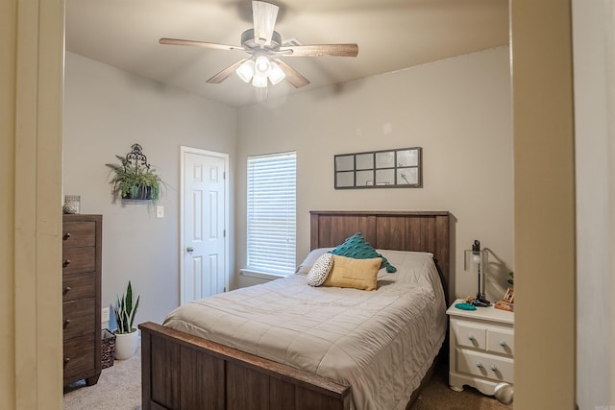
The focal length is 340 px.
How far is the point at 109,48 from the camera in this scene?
2941 mm

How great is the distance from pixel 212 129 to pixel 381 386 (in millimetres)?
3639

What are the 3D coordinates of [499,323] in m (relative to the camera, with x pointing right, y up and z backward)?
(1.38, -0.85, -2.42)

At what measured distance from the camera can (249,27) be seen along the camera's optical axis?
102 inches

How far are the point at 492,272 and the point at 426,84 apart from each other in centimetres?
186

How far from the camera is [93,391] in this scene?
2.54 m

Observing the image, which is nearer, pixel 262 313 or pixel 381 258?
pixel 262 313

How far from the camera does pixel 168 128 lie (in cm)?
383

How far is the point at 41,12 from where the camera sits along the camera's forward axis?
483 millimetres

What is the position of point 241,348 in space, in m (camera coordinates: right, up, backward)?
(-0.36, -0.78, -1.83)

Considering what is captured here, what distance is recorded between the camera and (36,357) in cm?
48

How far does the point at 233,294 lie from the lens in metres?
2.52

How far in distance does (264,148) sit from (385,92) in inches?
67.2

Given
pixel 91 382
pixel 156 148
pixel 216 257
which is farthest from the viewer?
pixel 216 257

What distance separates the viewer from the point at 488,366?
8.02 feet

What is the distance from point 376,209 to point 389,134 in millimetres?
793

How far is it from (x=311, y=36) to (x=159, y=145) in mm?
2081

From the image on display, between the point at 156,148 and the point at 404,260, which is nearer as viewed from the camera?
the point at 404,260

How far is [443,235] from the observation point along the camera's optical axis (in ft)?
10.2

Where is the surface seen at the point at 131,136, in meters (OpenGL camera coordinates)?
(-1.82, 0.70, -3.47)

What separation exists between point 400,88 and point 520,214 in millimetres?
3214

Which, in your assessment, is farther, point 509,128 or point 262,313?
point 509,128

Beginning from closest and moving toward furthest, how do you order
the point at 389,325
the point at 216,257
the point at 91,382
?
the point at 389,325 < the point at 91,382 < the point at 216,257
